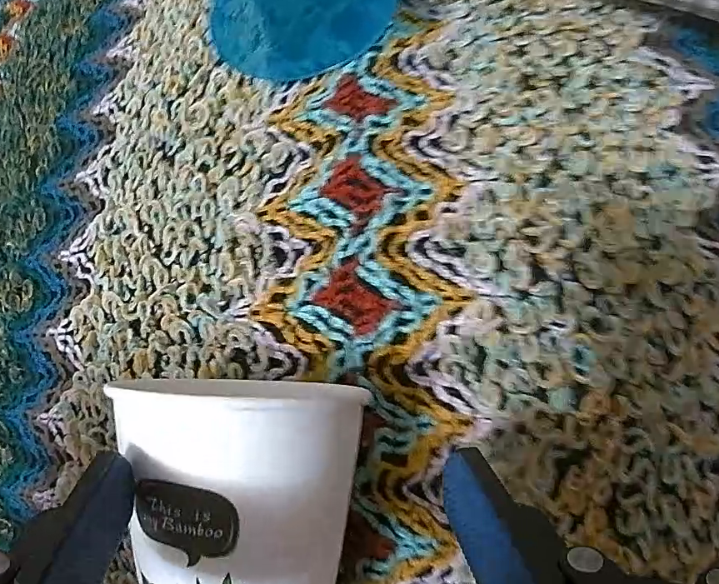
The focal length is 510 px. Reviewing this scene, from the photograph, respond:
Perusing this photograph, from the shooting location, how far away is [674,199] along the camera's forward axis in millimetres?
143

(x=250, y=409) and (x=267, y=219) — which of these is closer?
(x=250, y=409)

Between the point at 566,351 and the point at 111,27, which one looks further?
the point at 111,27

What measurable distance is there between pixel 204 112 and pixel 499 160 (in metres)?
0.119

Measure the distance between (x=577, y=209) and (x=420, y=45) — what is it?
85 mm

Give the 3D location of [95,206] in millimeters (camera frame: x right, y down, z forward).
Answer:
(-117, -40, 207)

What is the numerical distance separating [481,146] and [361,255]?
5.5 centimetres

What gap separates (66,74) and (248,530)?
262 mm

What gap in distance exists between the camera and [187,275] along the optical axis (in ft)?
0.599

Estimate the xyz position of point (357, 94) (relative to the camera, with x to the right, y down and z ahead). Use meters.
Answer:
(0.001, -0.073, 0.180)

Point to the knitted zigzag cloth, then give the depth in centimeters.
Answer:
[573, 232], 15.1 centimeters

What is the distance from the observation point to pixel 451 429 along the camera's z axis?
0.148 metres

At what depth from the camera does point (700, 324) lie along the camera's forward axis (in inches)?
5.26

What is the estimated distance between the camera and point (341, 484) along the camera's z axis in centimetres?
11.6

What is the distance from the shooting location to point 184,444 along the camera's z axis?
0.329 feet

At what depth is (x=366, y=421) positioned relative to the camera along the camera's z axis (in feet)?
0.498

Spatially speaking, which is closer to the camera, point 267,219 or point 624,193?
point 624,193

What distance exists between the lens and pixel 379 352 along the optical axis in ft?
0.513
